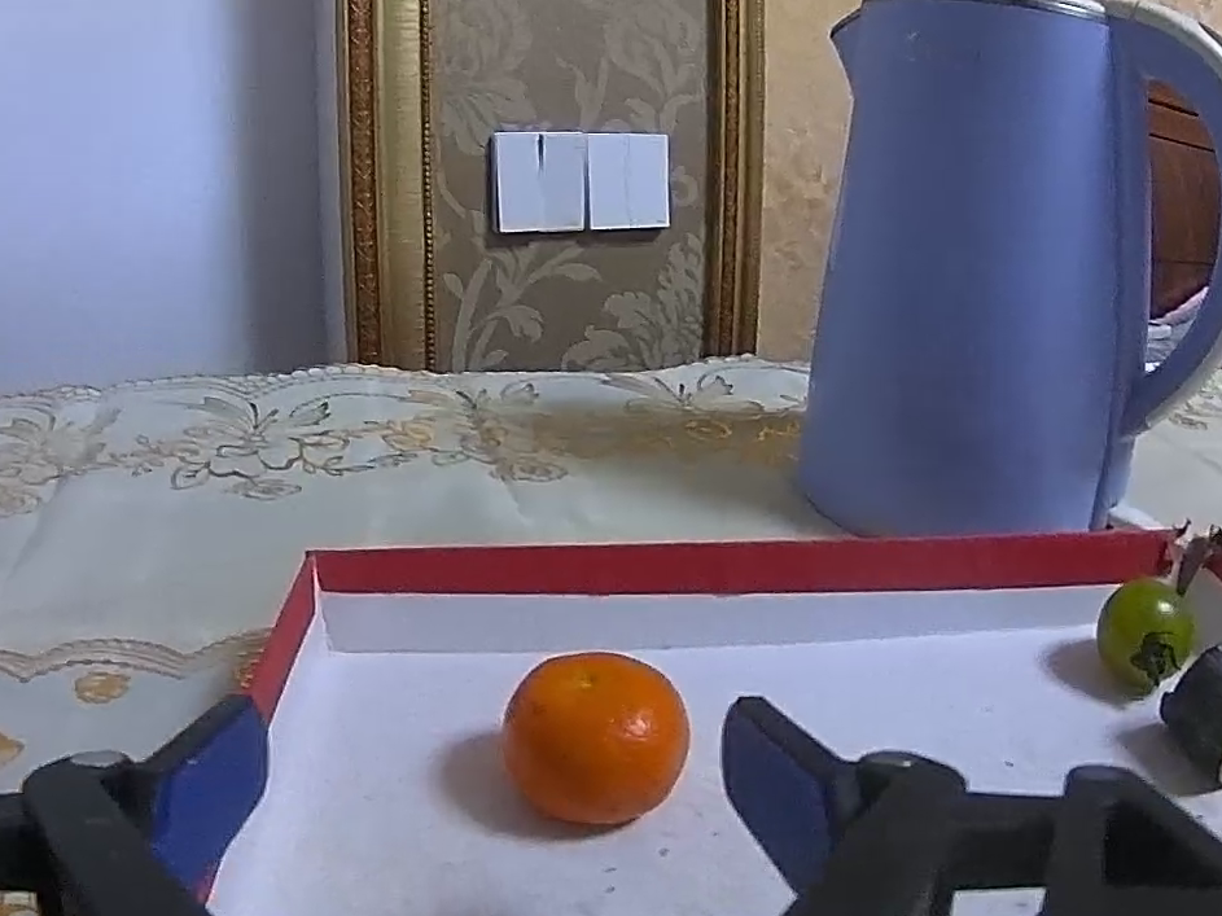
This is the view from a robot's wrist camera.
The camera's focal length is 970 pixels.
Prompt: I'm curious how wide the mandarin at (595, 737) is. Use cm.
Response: 4.5 cm.

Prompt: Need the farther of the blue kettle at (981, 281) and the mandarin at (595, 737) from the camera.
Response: The blue kettle.

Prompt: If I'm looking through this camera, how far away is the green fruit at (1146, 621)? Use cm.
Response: 25.0 cm.

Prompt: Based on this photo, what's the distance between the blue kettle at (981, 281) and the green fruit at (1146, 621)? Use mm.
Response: 142 mm.

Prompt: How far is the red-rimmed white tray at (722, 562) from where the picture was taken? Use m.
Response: 0.294 m.

